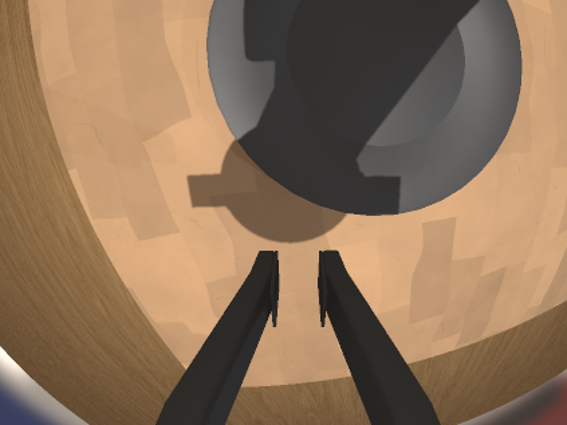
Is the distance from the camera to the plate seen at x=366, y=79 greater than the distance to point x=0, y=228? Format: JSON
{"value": false}
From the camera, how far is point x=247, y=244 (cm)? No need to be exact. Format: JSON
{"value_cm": 24}
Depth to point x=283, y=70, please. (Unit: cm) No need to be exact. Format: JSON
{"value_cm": 17}
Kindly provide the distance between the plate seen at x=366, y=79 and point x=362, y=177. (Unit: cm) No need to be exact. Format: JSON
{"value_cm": 7}
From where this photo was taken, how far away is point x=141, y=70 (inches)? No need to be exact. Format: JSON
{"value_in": 7}
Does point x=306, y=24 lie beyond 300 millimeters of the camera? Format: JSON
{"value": false}
